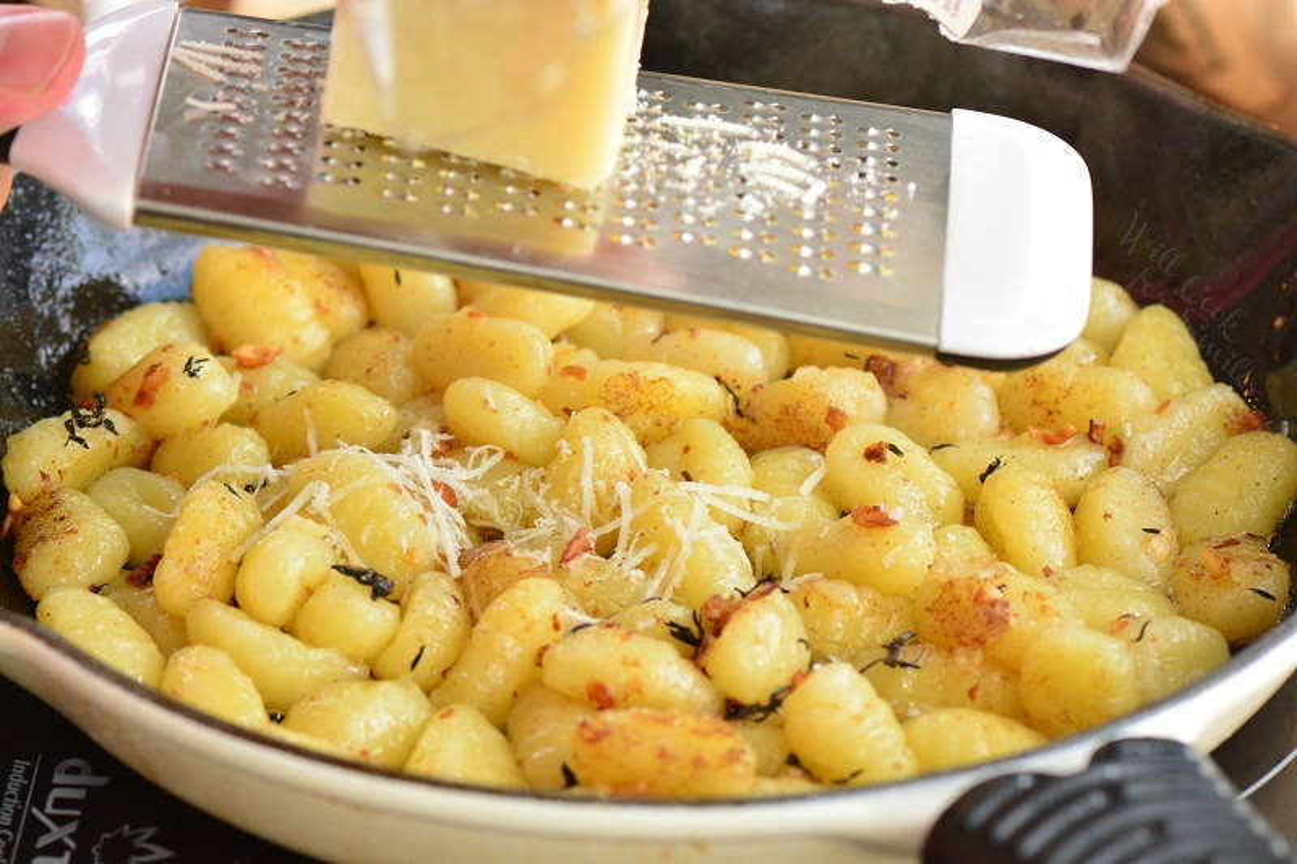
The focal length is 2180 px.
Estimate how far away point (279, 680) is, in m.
0.524
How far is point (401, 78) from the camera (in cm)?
50.4
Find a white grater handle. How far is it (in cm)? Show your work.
Position in the image: (1014, 242)
Endpoints: (1014, 122), (1014, 359)
Apparent size = 359 − 122 = 237 px
True size ≈ 5.6 cm
Depth = focal length × true size / apparent size = 2180 × 5.6 / 237 = 51.5 cm
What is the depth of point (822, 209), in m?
0.531
